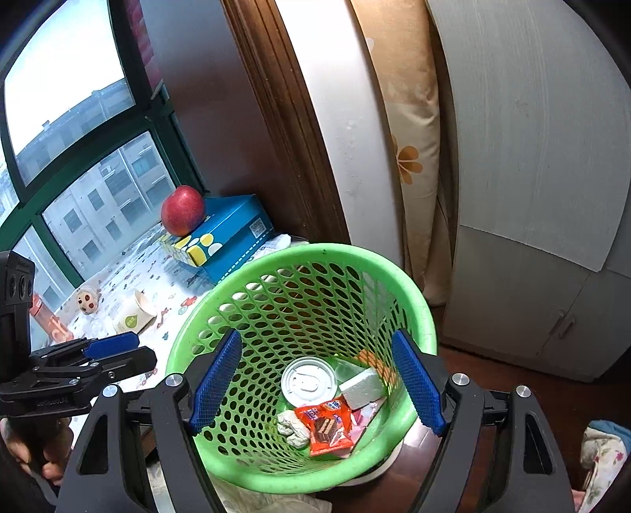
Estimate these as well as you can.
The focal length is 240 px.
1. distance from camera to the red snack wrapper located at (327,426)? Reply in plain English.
Maybe 0.298 m.
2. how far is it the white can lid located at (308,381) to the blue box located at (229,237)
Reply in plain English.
Around 0.279 m.
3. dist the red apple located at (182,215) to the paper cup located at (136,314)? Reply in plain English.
About 0.196 m apart.
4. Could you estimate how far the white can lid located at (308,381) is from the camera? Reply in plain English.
Depth: 0.393 m.
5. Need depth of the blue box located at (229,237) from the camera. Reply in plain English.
It's roughly 0.372 m from the lens.
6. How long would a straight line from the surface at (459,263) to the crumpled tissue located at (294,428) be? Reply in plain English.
Roughly 0.489 m.
